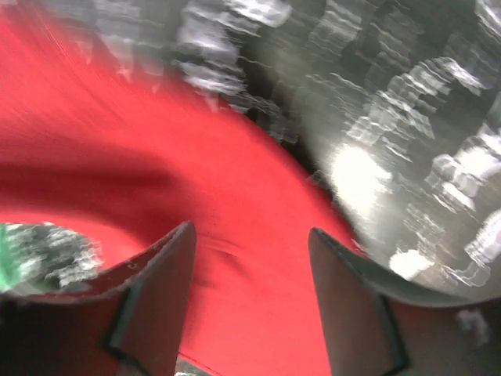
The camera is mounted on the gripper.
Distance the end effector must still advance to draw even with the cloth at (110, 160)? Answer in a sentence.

Along where the gripper points, the separation between its tips and the cloth is 120 mm.

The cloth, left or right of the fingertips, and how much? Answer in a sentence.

Compared with the fingertips, the cloth sits off to the side by 129 mm left.

